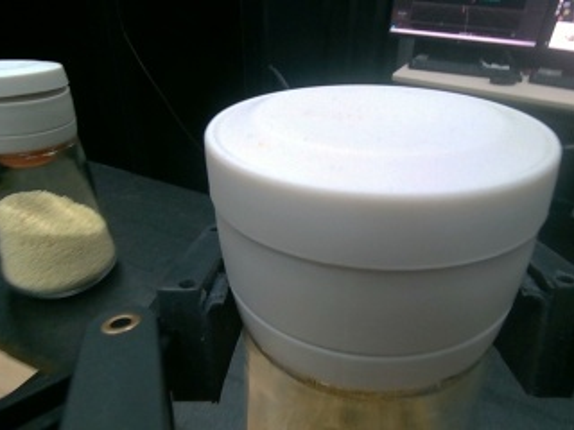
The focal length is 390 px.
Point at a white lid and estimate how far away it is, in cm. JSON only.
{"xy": [372, 176], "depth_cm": 5.1}
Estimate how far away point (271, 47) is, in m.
1.837
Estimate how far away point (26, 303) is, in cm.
28.5
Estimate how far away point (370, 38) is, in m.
2.232
